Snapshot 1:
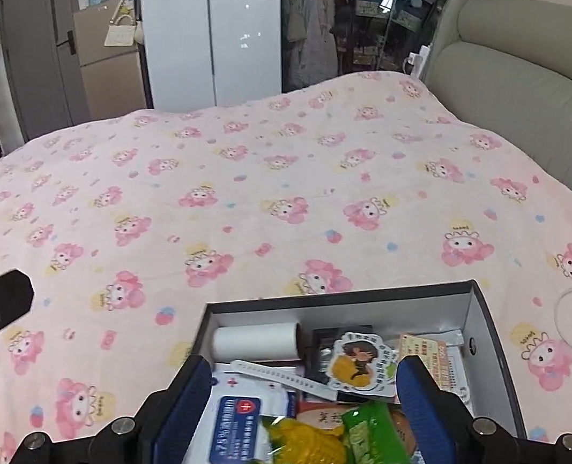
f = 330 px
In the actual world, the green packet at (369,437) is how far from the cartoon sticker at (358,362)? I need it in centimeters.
8.2
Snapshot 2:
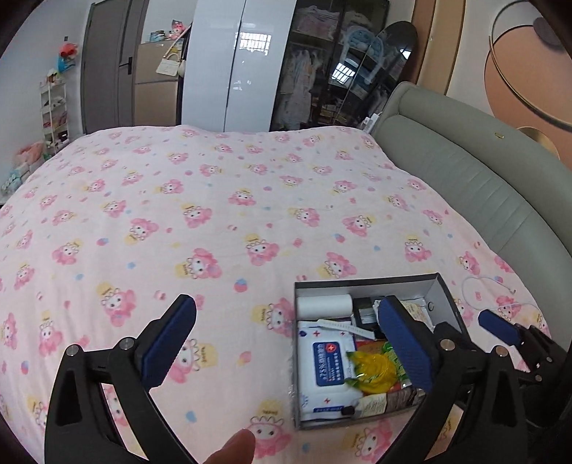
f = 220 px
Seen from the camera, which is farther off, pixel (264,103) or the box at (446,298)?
pixel (264,103)
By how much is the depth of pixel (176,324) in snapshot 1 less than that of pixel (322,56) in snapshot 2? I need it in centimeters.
99.4
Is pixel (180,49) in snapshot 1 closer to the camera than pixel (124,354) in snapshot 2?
Nope
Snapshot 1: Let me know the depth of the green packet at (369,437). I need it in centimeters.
22.1
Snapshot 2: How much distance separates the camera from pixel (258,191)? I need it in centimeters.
71.9
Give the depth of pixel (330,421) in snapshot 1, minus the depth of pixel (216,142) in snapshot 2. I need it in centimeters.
-63.3
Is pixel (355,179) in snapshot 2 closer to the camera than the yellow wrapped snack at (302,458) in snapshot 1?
Nope
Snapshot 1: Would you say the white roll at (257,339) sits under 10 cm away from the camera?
Nope
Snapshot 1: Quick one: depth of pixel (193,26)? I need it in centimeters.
152.1
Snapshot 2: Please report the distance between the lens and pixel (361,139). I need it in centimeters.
103.4
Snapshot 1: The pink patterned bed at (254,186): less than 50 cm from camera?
Nope
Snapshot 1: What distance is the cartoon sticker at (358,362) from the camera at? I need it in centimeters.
29.3
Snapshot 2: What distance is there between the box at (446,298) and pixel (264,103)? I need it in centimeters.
178.5
